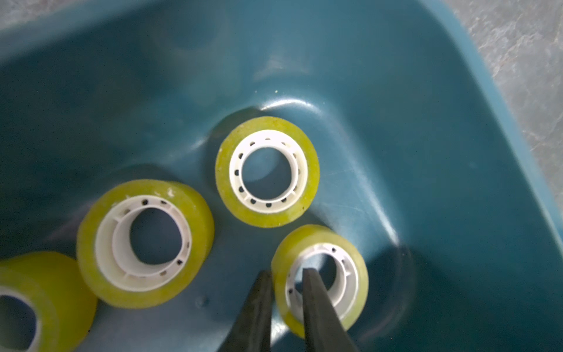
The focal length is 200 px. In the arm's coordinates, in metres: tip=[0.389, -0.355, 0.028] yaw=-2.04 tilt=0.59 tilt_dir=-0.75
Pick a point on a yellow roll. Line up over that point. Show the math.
Yellow roll: pixel (266, 131)
Going straight down, the gripper lands at: (284, 281)
Gap right in the image ≈ -0.008 m
Gap up in the image ≈ 0.067 m
Image right, in the arm's axes = (cos(yaw), sin(yaw)) = (cos(-2.04), sin(-2.04)) = (-0.452, -0.892)
Image up, in the arm's axes = (-sin(yaw), cos(yaw)) = (0.892, -0.452)
Move = gap right × image right + gap up × image up = -0.008 × (-0.452, -0.892) + 0.067 × (0.892, -0.452) = (0.063, -0.023) m
Goal = tip + move = (0.389, -0.355) + (0.063, -0.023) = (0.452, -0.378) m
Distance to move = √(0.063² + (-0.023)²) = 0.067 m
Lined up already (within 0.02 m)? 0.067 ≥ 0.02, so no
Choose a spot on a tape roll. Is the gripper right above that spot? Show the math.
Tape roll: pixel (132, 284)
Going straight down, the gripper lands at: (284, 281)
Gap right in the image ≈ -0.063 m
Gap up in the image ≈ 0.006 m
Image right, in the arm's axes = (cos(yaw), sin(yaw)) = (cos(-2.04), sin(-2.04)) = (-0.452, -0.892)
Image up, in the arm's axes = (-sin(yaw), cos(yaw)) = (0.892, -0.452)
Move = gap right × image right + gap up × image up = -0.063 × (-0.452, -0.892) + 0.006 × (0.892, -0.452) = (0.034, 0.053) m
Goal = tip + move = (0.389, -0.355) + (0.034, 0.053) = (0.423, -0.302) m
Distance to move = √(0.034² + 0.053²) = 0.063 m
Lined up (within 0.02 m)? 0.063 ≥ 0.02, so no
